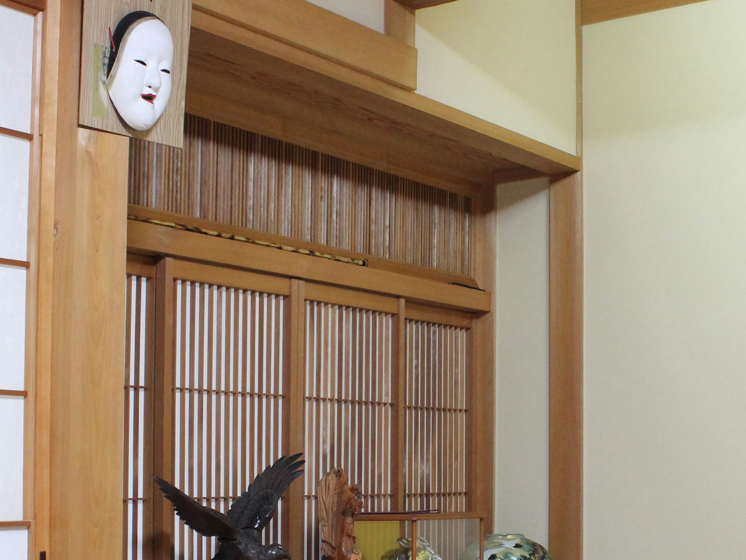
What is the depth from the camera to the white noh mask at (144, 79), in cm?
312.7
